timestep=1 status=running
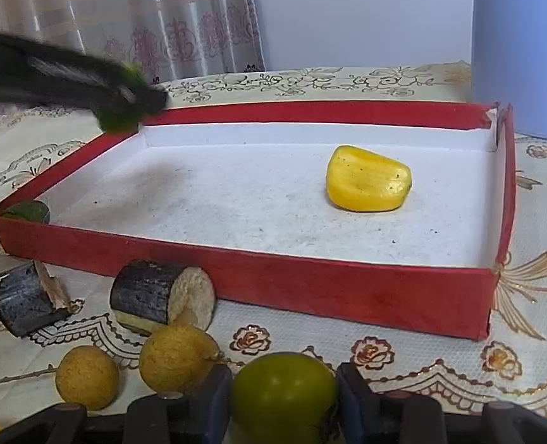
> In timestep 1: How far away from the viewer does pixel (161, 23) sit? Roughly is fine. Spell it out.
Forty-seven inches
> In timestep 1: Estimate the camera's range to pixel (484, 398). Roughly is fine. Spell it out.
Six inches
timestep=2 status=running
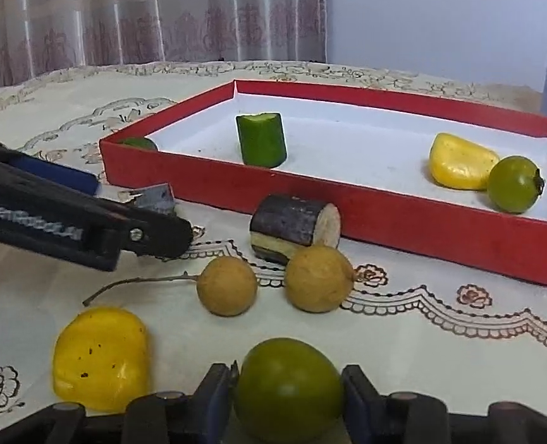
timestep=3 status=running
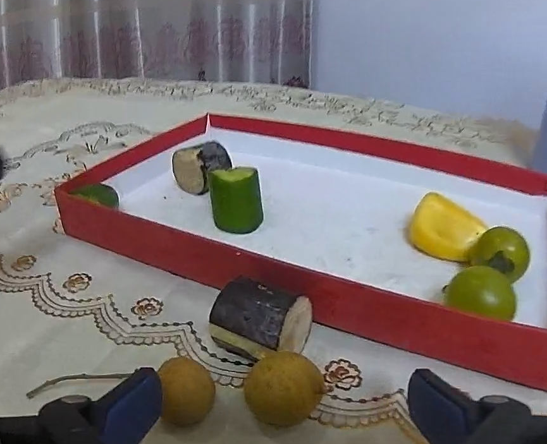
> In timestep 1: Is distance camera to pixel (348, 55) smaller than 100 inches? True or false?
True
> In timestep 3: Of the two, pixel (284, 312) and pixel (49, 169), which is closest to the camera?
Pixel (284, 312)
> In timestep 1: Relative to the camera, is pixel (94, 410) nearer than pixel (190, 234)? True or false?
True
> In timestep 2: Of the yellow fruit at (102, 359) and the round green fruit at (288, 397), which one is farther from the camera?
The yellow fruit
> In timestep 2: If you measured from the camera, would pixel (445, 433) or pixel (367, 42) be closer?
Pixel (445, 433)
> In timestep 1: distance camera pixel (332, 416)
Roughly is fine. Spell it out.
Five inches
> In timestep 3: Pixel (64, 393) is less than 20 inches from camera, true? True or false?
True
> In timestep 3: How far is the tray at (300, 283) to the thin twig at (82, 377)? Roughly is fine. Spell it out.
Four inches
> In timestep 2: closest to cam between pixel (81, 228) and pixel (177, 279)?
Pixel (81, 228)
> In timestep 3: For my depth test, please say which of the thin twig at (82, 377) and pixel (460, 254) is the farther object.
Pixel (460, 254)
